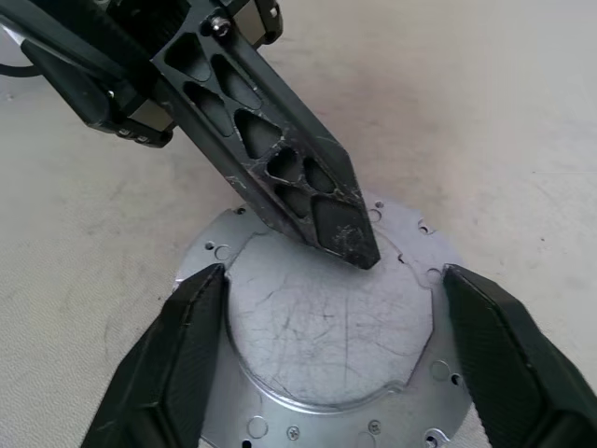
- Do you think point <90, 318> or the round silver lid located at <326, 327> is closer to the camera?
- the round silver lid located at <326, 327>
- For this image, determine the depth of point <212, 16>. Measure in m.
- 0.080 m
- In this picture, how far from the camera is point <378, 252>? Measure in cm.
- 9.8 cm
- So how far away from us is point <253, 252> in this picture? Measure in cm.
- 10.5 cm
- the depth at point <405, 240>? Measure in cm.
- 10.7 cm
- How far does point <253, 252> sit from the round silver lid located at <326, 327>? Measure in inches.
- 1.2 in
